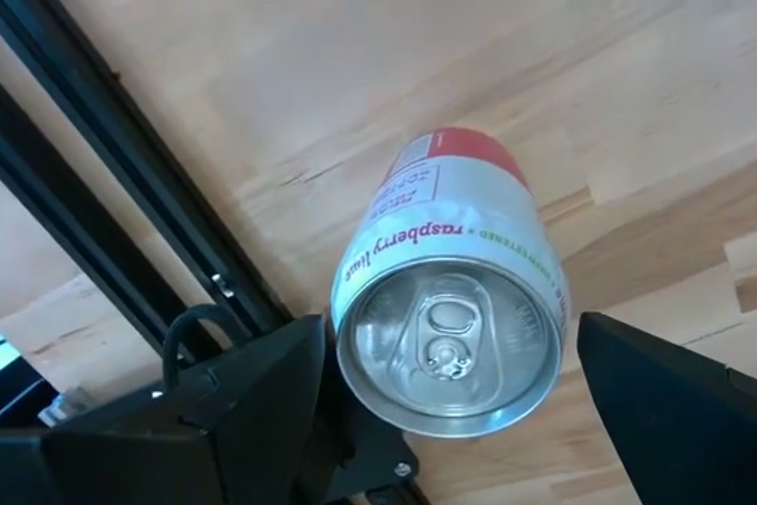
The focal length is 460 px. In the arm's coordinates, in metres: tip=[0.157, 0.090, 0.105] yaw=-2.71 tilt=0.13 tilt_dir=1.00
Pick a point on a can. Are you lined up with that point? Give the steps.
Can: pixel (449, 306)
Where the gripper would land: (456, 336)
Error right in the image ≈ -0.002 m
Error up in the image ≈ 0.011 m
Image right, in the arm's axes = (cos(yaw), sin(yaw)) = (cos(-2.71), sin(-2.71)) = (-0.908, -0.418)
Image up, in the arm's axes = (-sin(yaw), cos(yaw)) = (0.418, -0.908)
Move = error right × image right + error up × image up = -0.002 × (-0.908, -0.418) + 0.011 × (0.418, -0.908) = (0.006, -0.009) m
Goal = tip + move = (0.157, 0.090) + (0.006, -0.009) = (0.163, 0.081) m
Distance to move = √(0.006² + (-0.009)²) = 0.011 m
Lined up (within 0.02 m)? 0.011 < 0.02, so yes
